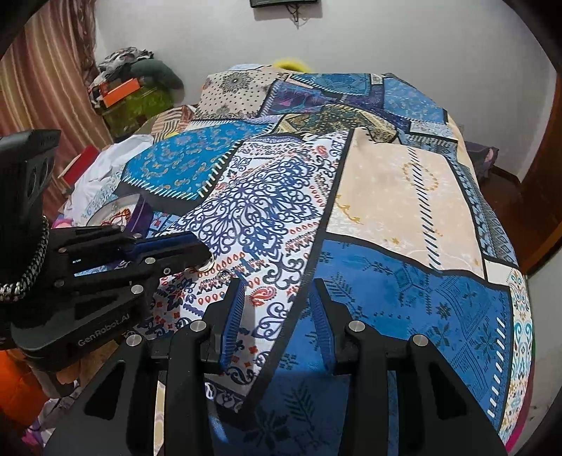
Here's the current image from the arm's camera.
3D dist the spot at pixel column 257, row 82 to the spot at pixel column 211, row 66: 1093 mm
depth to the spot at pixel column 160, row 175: 305 mm
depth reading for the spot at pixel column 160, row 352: 60 mm
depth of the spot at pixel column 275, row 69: 593 mm
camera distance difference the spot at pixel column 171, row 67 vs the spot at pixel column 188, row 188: 930 mm
